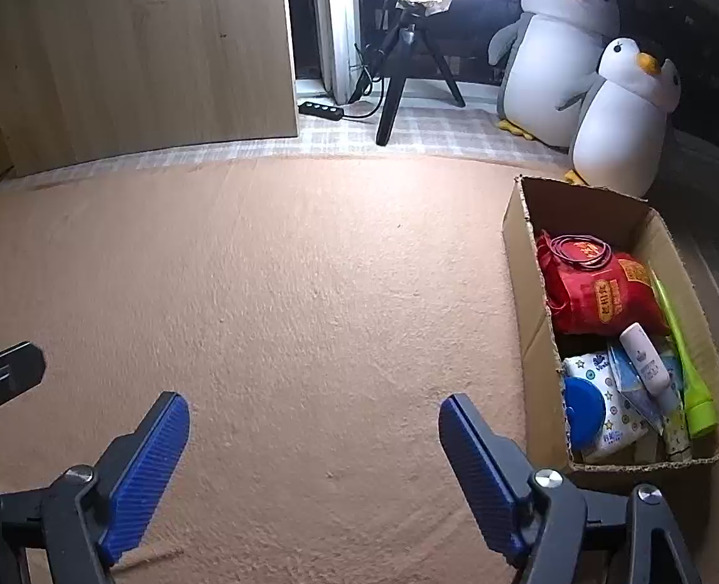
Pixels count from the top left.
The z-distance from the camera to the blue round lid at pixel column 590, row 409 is 8.4 inches.
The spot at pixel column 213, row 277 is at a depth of 13.5 inches.
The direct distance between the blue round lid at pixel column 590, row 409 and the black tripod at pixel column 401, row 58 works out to 17.4 inches.
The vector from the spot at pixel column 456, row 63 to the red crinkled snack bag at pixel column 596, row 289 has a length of 18.6 inches.
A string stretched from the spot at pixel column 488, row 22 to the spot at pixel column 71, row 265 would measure 26.7 inches.
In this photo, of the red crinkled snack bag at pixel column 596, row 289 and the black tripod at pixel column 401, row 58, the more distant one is the black tripod.
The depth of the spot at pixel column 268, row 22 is 15.3 inches.
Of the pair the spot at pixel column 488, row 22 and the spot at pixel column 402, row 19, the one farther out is the spot at pixel column 488, row 22.
